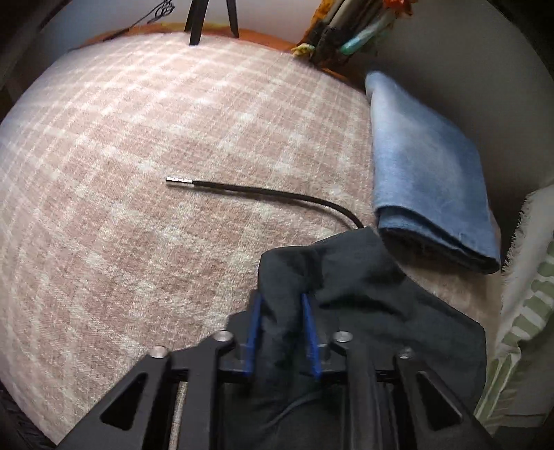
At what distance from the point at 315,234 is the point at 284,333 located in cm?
7.2

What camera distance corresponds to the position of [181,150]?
138 mm

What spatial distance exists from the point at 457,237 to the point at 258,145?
0.20 metres

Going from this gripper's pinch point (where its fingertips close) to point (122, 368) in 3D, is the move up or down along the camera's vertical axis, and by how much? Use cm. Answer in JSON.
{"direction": "down", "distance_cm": 4.5}

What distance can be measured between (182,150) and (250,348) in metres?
0.14

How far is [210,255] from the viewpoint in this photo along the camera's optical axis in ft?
0.41

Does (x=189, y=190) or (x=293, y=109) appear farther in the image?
(x=293, y=109)

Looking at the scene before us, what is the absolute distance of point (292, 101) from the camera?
0.585 feet

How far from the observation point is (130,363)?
9.2 centimetres

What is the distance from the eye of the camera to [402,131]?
162 mm

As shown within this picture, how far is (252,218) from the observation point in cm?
13.8

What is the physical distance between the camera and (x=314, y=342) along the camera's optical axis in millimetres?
77

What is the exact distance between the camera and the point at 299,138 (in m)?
0.17

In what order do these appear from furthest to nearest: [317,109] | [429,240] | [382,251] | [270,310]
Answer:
[317,109]
[429,240]
[382,251]
[270,310]

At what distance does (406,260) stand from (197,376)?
178 mm

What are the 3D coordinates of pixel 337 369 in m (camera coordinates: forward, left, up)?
(0.064, -0.022, -0.046)

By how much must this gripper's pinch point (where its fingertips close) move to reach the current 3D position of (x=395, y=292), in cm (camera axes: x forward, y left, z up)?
(0.6, -8.5, -0.2)

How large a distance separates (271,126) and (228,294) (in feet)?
0.45

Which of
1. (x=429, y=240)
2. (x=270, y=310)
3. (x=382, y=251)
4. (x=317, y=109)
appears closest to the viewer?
(x=270, y=310)

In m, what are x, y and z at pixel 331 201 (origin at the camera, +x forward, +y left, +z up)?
(0.156, -0.041, 0.028)

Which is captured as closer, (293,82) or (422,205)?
(422,205)

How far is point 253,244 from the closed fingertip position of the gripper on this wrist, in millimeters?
37

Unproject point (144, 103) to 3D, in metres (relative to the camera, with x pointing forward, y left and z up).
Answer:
(0.140, 0.124, 0.127)

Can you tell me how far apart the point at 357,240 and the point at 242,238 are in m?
0.07

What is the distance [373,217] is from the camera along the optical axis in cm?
16.3

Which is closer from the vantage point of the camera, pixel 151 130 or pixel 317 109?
pixel 151 130

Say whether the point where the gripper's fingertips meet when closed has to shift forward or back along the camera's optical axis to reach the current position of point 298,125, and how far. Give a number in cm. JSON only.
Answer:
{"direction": "forward", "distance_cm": 4.1}
